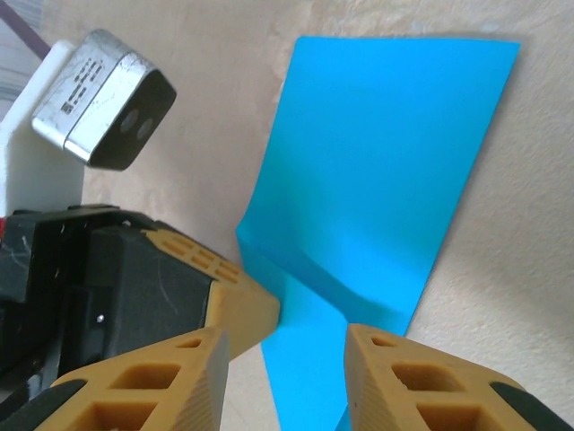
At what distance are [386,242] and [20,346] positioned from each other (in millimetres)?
126

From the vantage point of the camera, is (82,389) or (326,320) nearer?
(82,389)

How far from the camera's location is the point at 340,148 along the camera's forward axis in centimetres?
15.3

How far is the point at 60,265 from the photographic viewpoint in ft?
0.375

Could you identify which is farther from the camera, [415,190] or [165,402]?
[415,190]

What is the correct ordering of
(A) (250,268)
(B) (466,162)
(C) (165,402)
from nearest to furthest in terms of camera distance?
(C) (165,402), (B) (466,162), (A) (250,268)

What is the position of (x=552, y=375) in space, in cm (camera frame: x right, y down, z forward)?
(7.8, 4.7, 10.3)

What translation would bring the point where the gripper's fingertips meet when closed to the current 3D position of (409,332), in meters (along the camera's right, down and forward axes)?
(0.046, 0.010, 0.037)

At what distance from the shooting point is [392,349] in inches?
2.98

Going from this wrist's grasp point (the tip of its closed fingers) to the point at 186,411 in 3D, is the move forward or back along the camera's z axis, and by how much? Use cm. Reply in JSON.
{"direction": "back", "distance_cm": 3.4}

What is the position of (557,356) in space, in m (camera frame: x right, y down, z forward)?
(0.079, 0.041, 0.102)

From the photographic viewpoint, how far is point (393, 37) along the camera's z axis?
139 mm

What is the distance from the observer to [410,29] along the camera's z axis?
0.134 m

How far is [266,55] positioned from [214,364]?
158 mm

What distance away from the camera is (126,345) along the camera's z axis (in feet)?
0.405

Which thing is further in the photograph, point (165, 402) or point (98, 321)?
point (98, 321)

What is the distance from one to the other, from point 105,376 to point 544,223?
12.1 centimetres

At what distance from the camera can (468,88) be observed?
0.394ft

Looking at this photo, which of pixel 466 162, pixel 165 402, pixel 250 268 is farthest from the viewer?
pixel 250 268

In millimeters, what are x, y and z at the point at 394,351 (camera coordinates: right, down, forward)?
(23, 29, 75)

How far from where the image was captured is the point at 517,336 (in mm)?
108

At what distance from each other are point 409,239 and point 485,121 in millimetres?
47

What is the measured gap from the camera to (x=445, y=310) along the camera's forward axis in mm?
123

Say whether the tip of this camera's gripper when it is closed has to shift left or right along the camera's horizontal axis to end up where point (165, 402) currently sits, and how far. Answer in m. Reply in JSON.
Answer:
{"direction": "left", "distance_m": 0.020}

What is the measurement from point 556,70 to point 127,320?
159 mm

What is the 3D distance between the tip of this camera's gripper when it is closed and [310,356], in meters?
0.069

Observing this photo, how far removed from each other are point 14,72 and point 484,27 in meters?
0.623
